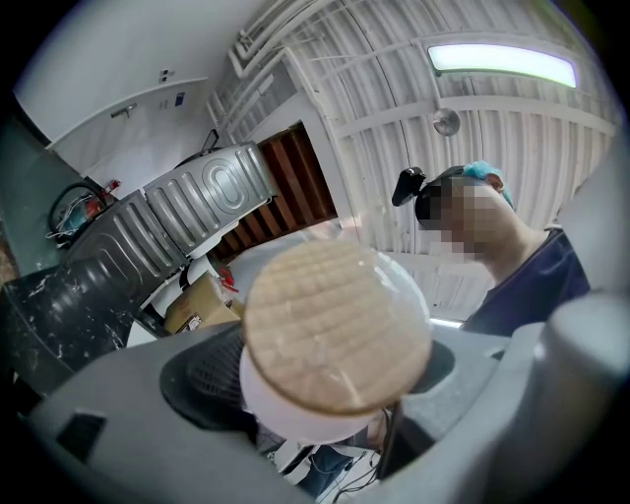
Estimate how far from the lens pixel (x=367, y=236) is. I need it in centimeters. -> 196.7 centimeters from the camera.
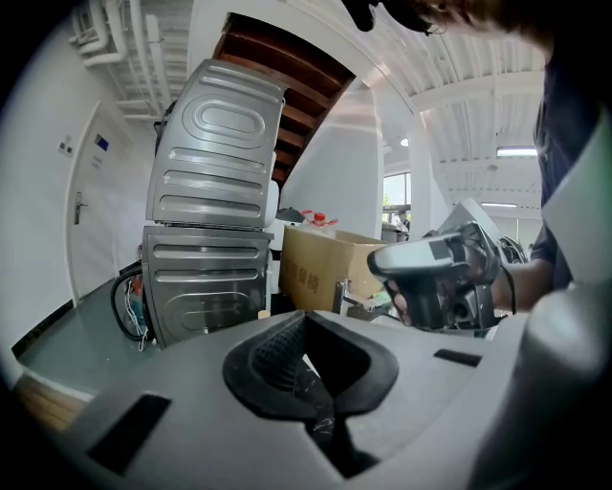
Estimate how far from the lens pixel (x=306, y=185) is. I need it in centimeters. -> 182.4 centimeters from the camera.
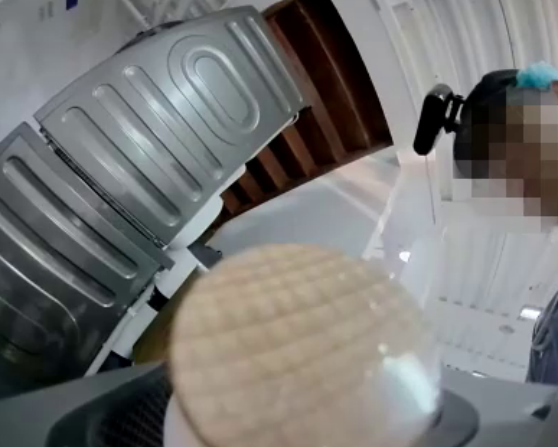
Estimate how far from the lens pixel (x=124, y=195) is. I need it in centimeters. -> 46.7 centimeters from the camera.
